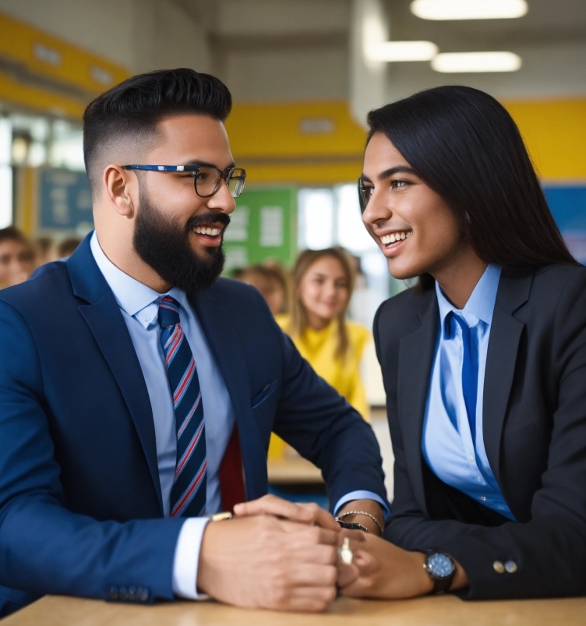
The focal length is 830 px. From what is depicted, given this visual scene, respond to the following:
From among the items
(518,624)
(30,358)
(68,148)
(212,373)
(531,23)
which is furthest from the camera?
(531,23)

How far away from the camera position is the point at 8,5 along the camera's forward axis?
657 cm

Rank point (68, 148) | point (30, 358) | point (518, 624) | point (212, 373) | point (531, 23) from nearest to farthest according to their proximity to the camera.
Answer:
point (518, 624) → point (30, 358) → point (212, 373) → point (68, 148) → point (531, 23)

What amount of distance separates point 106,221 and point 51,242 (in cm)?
493

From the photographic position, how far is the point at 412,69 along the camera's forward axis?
10842 millimetres

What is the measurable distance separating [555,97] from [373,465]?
9.53m

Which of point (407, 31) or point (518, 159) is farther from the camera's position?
point (407, 31)

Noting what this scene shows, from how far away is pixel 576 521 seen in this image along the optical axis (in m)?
1.40

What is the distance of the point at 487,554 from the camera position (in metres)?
1.33

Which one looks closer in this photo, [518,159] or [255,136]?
[518,159]

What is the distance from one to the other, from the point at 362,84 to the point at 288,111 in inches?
176

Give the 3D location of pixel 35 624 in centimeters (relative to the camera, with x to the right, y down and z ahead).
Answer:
(-37, 44, 117)

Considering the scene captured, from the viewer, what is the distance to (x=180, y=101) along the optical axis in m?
1.89

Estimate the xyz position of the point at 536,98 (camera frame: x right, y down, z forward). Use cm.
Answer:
(306, -270, 1044)

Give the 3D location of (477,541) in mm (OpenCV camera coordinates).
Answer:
(306, 379, 1372)

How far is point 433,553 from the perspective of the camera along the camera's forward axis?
4.43 ft

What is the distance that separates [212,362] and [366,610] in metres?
0.81

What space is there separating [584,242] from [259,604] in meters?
10.3

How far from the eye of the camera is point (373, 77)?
791 centimetres

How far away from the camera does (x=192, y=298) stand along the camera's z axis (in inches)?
78.7

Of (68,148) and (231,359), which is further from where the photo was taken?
(68,148)

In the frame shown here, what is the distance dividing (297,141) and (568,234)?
3.78 m

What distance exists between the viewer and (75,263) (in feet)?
5.95
